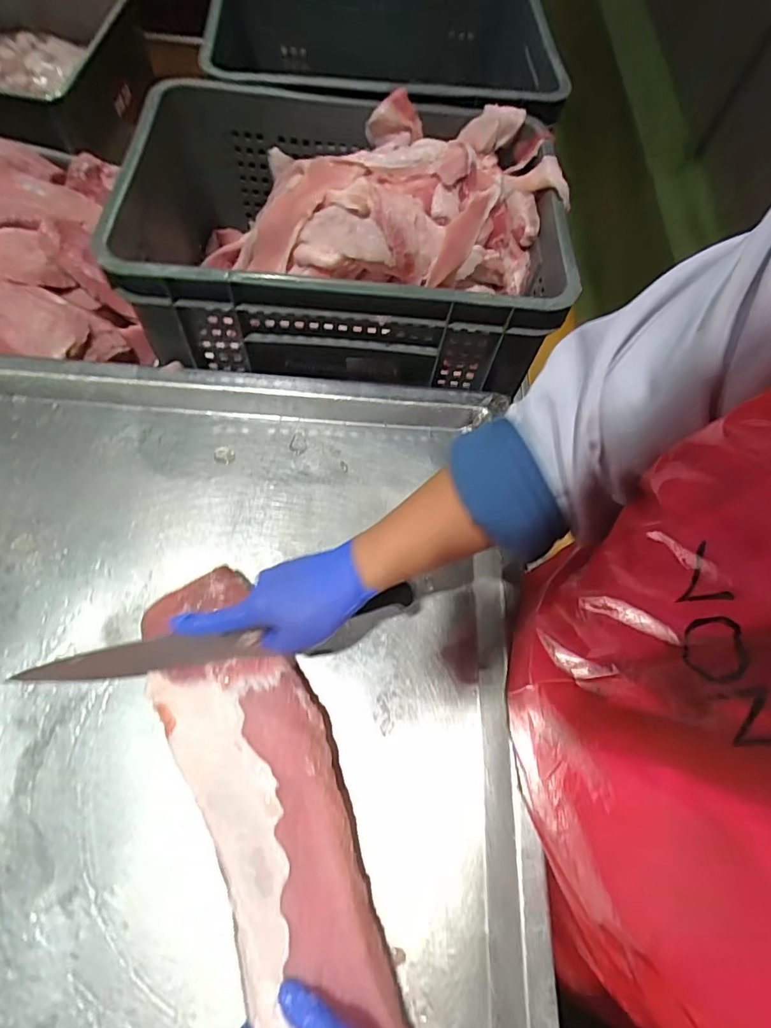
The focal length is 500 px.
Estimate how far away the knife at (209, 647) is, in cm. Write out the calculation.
Opposite edges: (9, 681), (413, 595)
Physical size parallel to the image plane ≈ 38.3 cm
Size in the image = √((413 − 9)² + (681 − 595)²) = 413 px
Depth = focal length × physical size ÷ size in the image = 500 × 38.3 ÷ 413 = 46.4 cm
